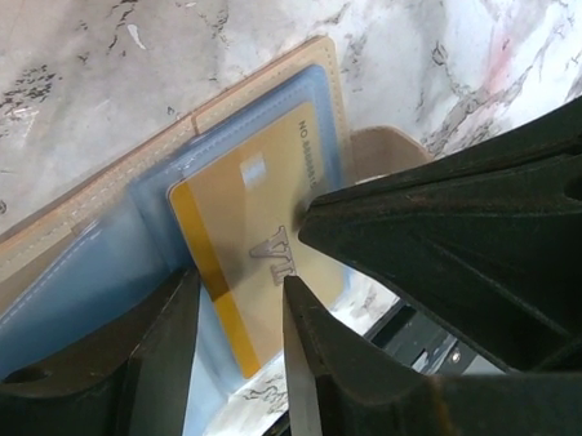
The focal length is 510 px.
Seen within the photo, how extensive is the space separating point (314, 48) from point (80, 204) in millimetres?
88

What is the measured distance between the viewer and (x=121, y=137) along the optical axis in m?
0.122

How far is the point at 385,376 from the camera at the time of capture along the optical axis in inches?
3.07

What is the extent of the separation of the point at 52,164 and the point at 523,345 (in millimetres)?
139

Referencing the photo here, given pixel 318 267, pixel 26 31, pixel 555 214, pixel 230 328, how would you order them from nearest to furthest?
pixel 26 31
pixel 555 214
pixel 230 328
pixel 318 267

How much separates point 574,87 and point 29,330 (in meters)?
0.398

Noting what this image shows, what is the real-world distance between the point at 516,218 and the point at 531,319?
0.039 metres

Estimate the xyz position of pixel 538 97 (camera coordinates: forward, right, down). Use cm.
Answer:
(33.3, 15.7, -7.7)

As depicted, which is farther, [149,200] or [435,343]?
[435,343]

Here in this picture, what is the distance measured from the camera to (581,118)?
130 mm

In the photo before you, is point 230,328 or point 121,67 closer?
point 121,67

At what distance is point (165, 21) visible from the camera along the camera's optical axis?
0.121 meters

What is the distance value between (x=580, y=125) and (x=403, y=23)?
8.9 cm

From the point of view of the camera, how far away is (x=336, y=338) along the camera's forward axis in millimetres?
95

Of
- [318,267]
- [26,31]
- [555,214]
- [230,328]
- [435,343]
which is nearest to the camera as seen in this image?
[26,31]

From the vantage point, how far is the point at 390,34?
0.191 m

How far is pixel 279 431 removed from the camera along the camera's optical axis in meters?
0.243

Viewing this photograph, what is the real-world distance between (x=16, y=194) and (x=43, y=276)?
0.072ft

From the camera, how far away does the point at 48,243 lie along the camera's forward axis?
0.116 metres

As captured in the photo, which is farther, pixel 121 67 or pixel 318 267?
pixel 318 267

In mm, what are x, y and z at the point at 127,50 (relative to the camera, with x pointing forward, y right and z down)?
(116, -38, -39)

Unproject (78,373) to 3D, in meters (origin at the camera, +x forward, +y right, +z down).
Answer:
(0.074, -0.032, 0.024)

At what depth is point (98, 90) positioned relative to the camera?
11.4 centimetres
